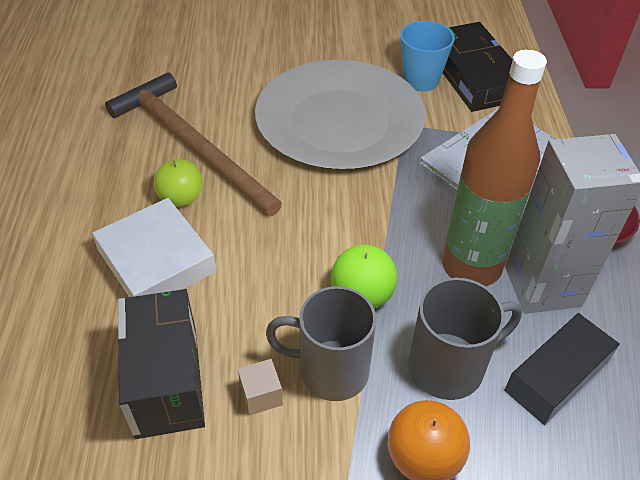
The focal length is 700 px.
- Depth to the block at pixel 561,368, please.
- 73.0 centimetres
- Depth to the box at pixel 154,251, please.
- 83.5 centimetres
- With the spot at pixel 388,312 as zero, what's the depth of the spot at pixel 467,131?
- 19.7 centimetres
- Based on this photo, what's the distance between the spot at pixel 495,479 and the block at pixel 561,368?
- 13.5 centimetres
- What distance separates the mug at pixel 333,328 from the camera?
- 77.2 centimetres
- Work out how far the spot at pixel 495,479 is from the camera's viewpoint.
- 69.3 centimetres
